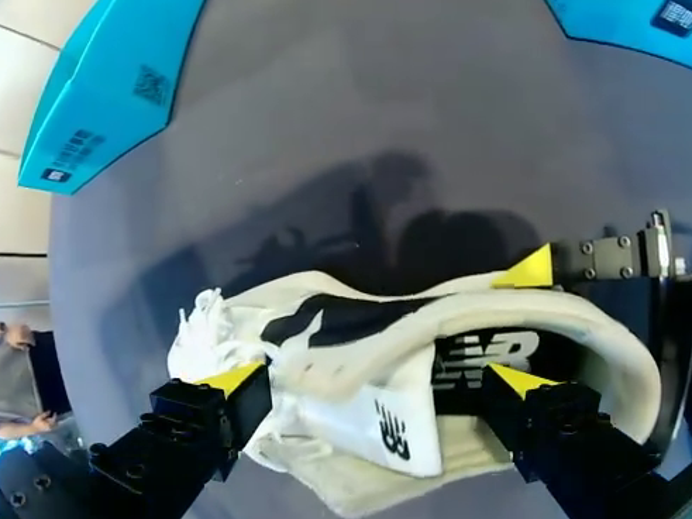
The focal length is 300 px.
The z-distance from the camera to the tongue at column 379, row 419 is 9.7cm.
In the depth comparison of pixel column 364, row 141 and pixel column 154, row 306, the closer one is pixel column 364, row 141.
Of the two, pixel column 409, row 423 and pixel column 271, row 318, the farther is pixel column 271, row 318.
